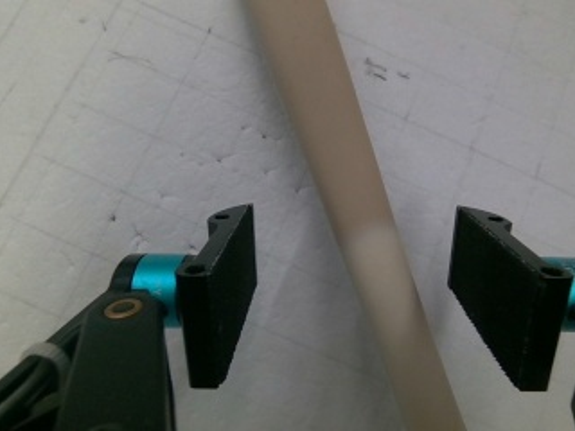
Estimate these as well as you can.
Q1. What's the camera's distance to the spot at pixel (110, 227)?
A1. Approximately 11.8 centimetres.

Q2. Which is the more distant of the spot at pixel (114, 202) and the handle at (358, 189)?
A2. The spot at pixel (114, 202).

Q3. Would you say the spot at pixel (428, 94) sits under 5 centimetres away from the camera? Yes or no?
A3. No.

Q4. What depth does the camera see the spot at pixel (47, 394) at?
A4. Approximately 6.5 centimetres.

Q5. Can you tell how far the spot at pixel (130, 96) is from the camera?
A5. Approximately 12.4 centimetres.

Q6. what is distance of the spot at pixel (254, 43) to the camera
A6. Approximately 12.8 centimetres.

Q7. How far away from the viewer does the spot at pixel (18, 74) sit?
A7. Approximately 12.4 centimetres.

